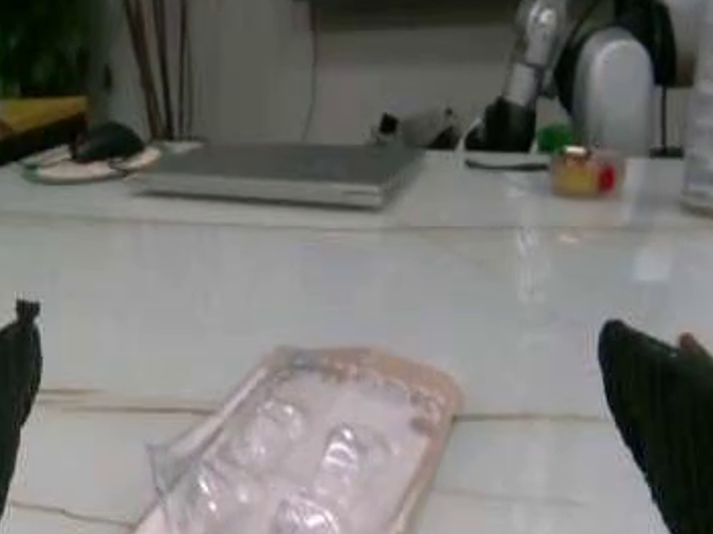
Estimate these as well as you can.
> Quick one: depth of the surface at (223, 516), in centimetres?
Approximately 27.9 centimetres
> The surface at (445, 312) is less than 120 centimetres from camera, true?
Yes
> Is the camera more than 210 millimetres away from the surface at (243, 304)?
Yes
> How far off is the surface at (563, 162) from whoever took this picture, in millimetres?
Approximately 707 millimetres
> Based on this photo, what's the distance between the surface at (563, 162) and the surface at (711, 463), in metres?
Approximately 0.633 metres
